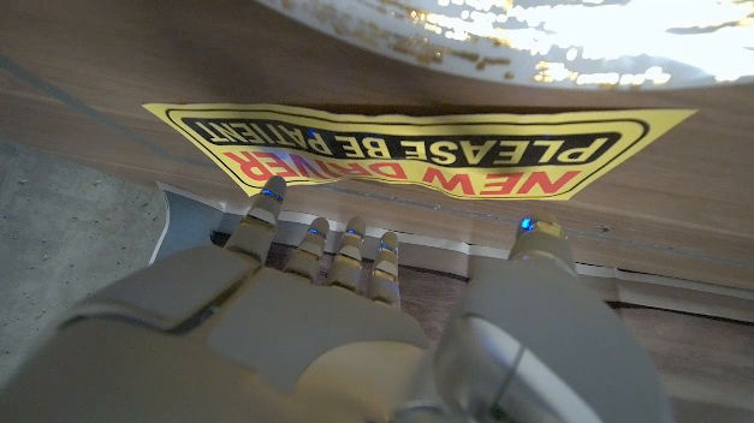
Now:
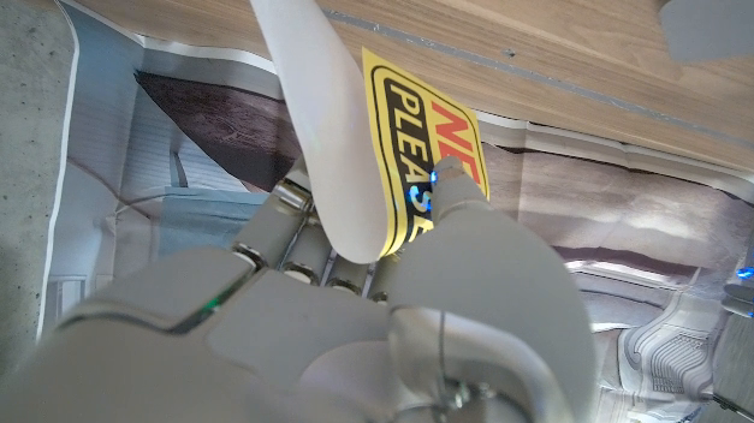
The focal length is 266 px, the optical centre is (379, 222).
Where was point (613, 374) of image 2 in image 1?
out of view
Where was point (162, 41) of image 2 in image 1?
[239, 207]
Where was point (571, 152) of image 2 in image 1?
[690, 307]
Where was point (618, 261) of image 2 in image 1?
out of view
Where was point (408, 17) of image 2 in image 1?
[474, 202]
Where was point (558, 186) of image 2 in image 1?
[686, 357]
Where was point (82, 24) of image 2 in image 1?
[174, 202]
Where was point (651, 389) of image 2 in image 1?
out of view
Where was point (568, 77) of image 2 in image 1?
[685, 246]
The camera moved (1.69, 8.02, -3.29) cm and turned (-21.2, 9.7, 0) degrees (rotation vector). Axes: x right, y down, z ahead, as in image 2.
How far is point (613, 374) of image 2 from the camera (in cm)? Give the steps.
Match in image 1: out of view, so can't triangulate
Estimated depth ≈ 74.5 cm
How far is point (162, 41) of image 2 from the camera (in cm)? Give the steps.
Match in image 1: (239, 207)
Lens distortion: small, but non-square pixels can throw off triangulation
Estimated depth ≈ 44.8 cm
